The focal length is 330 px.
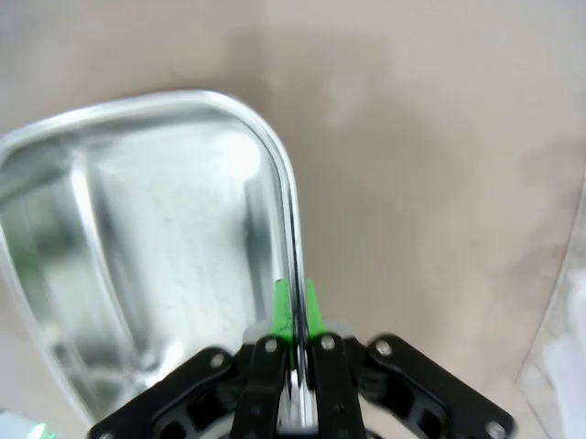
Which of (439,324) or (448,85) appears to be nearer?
(448,85)

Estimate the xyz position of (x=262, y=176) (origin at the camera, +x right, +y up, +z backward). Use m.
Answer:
(-0.015, 0.025, -0.163)

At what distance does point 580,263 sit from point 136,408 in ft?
0.947

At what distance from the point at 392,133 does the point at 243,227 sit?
91mm

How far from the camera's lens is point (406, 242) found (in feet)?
0.604

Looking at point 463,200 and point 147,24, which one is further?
point 463,200

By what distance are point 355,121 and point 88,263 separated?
0.176m

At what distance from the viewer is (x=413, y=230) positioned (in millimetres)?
181

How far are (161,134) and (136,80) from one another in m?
0.036

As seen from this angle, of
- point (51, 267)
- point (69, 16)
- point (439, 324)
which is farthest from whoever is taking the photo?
point (439, 324)

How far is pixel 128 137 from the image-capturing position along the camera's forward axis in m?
0.152

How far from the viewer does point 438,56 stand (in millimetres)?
143

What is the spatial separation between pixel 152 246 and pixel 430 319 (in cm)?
18.2

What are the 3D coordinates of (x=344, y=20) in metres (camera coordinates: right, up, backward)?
(0.025, 0.099, -0.138)

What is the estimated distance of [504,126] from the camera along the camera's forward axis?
0.155m

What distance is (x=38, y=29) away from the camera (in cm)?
13.3

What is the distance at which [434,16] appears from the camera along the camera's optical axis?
135mm

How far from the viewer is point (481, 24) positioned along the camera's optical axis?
5.26 inches

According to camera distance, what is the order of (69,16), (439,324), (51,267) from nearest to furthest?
(69,16), (51,267), (439,324)

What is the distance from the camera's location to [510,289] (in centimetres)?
19.7

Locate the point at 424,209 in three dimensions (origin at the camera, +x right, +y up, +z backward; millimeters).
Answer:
(73, 9, -176)

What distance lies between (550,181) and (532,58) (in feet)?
0.257

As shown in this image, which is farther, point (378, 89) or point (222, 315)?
point (222, 315)
